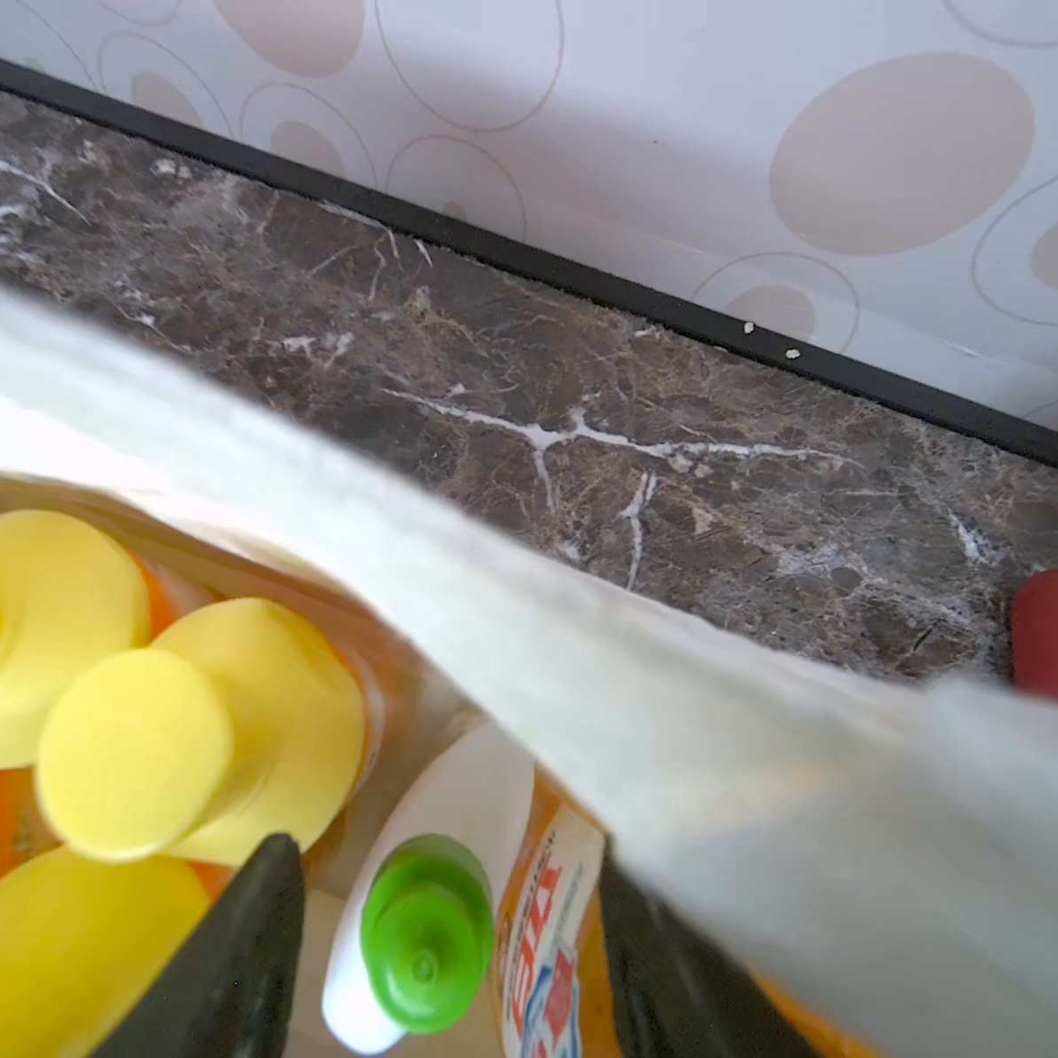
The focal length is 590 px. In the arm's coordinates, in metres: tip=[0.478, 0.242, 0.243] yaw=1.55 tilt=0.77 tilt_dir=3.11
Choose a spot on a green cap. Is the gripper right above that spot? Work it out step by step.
Green cap: at (427, 923)
Spot straight below the gripper: (451, 825)
Offset right in the image: about -0.006 m
Offset up in the image: about -0.015 m
Image right, in the arm's axes = (cos(yaw), sin(yaw)) = (cos(1.55), sin(1.55)) = (0.021, 1.000)
Image up, in the arm's axes = (-sin(yaw), cos(yaw)) = (-1.000, 0.021)
Move = offset right * image right + offset up * image up = -0.006 * (0.021, 1.000) + (-0.015) * (-1.000, 0.021) = (0.015, -0.006) m
Target = tip + move = (0.478, 0.242) + (0.015, -0.006) = (0.493, 0.236) m
Length of the move = sqrt(0.015^2 + (-0.006)^2) = 0.016 m
Lined up (within 0.02 m)? 0.016 < 0.02, so yes
